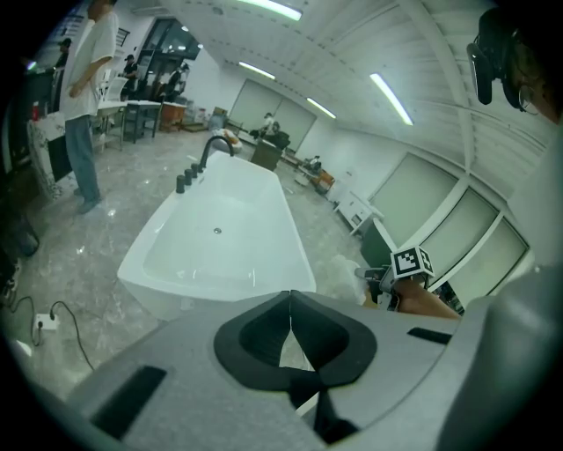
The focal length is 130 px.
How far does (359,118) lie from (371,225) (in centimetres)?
368.5

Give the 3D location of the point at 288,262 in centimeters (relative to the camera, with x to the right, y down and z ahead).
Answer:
(1.6, 21.1, 76.6)

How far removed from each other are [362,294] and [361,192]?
3.893 metres

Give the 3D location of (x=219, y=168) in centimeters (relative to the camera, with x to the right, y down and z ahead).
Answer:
(-68.4, -59.7, 123.8)

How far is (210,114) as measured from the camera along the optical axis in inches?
159.03

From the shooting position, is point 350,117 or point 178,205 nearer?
point 178,205

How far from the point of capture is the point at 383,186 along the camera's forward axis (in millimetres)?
3020

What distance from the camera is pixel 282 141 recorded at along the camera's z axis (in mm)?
3389

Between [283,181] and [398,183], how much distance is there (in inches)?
115.87

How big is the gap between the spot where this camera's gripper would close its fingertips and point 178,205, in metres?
0.658

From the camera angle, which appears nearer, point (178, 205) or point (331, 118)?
point (178, 205)

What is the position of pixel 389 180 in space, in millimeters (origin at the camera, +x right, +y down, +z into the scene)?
(2738, -1216, 2890)

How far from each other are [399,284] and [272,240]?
0.850 meters

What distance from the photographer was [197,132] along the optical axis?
3.412 m

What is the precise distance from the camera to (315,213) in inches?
110.26

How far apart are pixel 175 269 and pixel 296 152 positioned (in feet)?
21.789

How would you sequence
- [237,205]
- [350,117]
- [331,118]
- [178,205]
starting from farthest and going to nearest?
1. [331,118]
2. [350,117]
3. [237,205]
4. [178,205]

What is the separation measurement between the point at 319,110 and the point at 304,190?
4.493 meters

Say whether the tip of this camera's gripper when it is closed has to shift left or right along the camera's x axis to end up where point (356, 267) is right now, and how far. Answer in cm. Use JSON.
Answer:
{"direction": "right", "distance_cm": 21.5}

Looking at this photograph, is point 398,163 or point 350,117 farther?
point 350,117

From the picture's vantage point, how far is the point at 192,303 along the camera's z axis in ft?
1.118

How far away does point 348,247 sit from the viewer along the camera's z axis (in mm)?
2397

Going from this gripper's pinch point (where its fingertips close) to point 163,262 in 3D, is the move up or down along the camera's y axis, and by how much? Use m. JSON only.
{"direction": "down", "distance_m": 0.134}

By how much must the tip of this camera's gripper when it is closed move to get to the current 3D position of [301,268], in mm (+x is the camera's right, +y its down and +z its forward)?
(73, 161, 548)

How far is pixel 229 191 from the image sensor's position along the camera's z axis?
1438mm

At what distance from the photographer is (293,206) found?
2504 millimetres

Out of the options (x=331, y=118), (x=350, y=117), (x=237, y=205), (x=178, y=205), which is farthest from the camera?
(x=331, y=118)
